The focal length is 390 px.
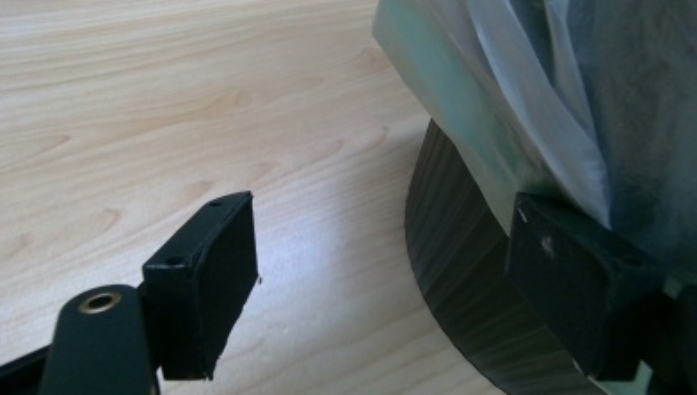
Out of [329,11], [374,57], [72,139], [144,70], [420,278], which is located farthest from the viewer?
[329,11]

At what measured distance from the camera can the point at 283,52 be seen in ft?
0.946

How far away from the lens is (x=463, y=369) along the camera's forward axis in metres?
0.183

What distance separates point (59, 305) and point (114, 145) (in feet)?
0.315

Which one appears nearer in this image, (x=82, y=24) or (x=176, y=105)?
(x=176, y=105)

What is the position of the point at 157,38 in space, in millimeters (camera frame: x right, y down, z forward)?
(-141, -117, 282)

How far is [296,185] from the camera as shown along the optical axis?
227 mm

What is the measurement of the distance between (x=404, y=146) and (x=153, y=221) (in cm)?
15.5

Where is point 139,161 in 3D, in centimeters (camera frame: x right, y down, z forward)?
(-12.2, -2.1, 22.4)

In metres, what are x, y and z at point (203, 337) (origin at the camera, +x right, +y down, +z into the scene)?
(-0.028, 0.027, 0.073)

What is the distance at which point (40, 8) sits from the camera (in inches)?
11.21

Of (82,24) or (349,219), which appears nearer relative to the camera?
(349,219)

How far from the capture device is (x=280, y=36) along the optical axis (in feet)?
0.977

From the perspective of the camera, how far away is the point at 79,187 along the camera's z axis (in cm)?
21.0

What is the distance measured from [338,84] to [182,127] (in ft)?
0.361

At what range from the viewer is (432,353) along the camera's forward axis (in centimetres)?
18.5

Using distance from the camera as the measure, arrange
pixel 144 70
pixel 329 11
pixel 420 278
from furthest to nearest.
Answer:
pixel 329 11
pixel 144 70
pixel 420 278

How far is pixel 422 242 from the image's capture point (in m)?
0.196

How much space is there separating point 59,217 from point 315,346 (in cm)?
15.0

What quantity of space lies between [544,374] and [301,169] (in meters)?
0.159

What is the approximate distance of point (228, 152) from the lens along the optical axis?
23.5 centimetres

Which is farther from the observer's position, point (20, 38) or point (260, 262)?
point (20, 38)

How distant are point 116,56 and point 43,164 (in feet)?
0.316
